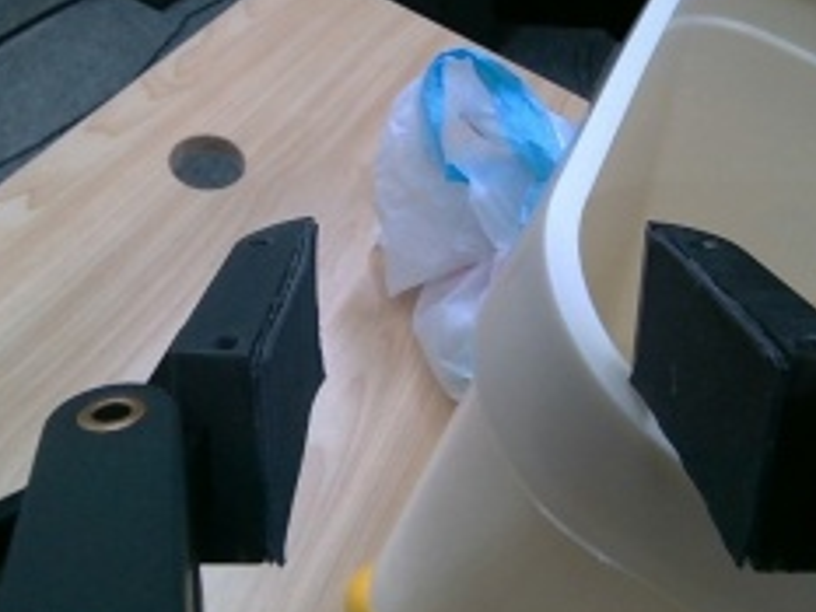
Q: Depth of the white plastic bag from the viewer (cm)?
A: 39.9
